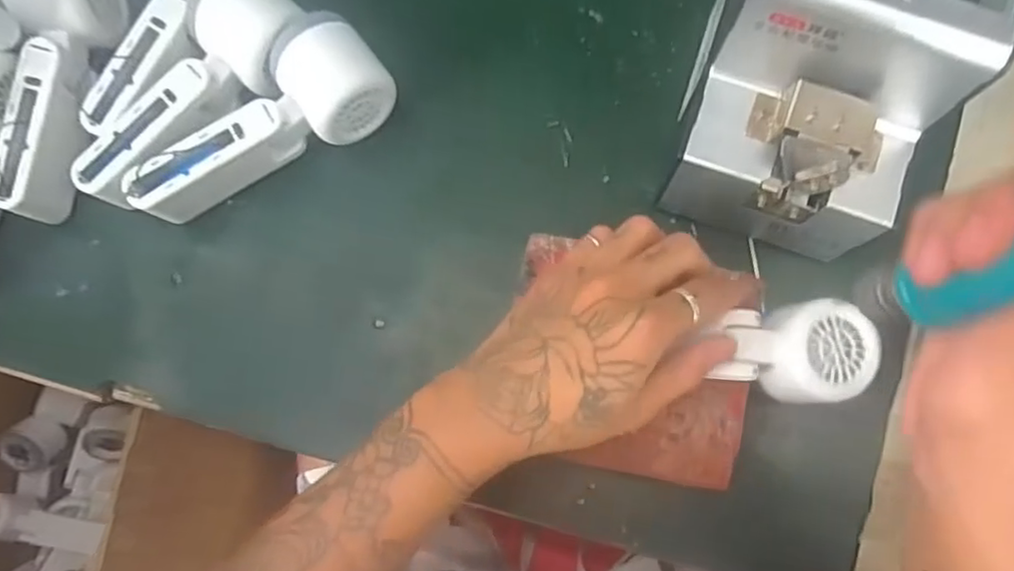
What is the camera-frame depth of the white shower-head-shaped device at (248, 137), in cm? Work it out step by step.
Opposite edges: (155, 217), (356, 31)
Actual size parallel to the image plane: about 16.9 cm
Apparent size = sqrt((356 - 155)^2 + (217 - 31)^2) = 274 px
Focal length: about 620 px
Distance = focal length * actual size / apparent size = 620 * 16.9 / 274 = 38.2 cm
